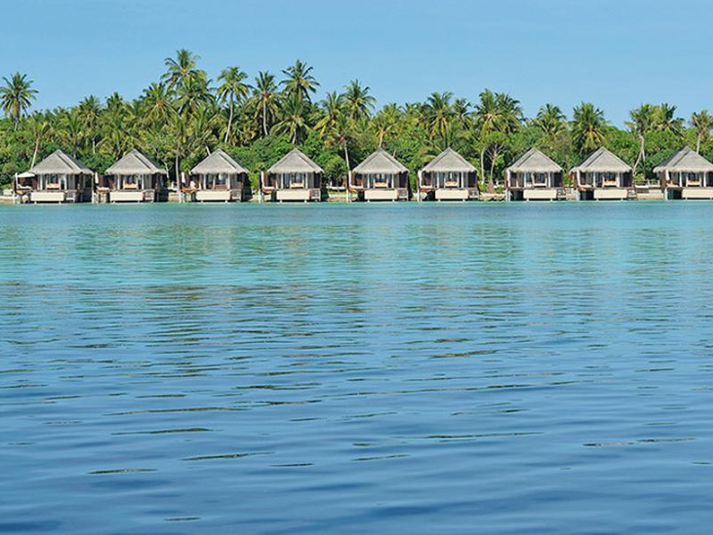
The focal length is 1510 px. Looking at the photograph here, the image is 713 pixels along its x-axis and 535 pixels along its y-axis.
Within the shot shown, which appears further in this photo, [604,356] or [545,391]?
[604,356]

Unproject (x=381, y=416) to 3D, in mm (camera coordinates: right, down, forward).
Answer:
(199, 1181, 11952)

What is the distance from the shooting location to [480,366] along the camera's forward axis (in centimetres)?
1526

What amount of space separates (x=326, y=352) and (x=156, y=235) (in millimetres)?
41218

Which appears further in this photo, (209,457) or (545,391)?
(545,391)

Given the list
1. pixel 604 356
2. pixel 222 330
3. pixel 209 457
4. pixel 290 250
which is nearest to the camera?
pixel 209 457

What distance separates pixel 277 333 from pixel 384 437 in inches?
321

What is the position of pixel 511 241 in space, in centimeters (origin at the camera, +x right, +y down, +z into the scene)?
(514, -88, 5000)

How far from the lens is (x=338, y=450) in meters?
10.5

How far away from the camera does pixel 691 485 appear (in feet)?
30.0

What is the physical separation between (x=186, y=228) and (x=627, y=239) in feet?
72.4

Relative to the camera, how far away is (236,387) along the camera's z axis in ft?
45.4

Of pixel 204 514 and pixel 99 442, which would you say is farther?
pixel 99 442

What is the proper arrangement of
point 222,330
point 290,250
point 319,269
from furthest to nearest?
1. point 290,250
2. point 319,269
3. point 222,330

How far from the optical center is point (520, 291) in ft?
86.7

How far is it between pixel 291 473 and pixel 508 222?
63284 mm

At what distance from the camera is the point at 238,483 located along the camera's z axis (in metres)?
9.38

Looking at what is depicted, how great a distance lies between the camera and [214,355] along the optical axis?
651 inches

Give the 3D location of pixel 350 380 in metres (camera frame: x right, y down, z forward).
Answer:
(-0.06, 1.06, 14.28)

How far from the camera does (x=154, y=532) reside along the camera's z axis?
8142 mm

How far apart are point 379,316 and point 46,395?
8704 millimetres

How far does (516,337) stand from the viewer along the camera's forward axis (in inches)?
721

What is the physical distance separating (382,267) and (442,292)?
7.95 meters
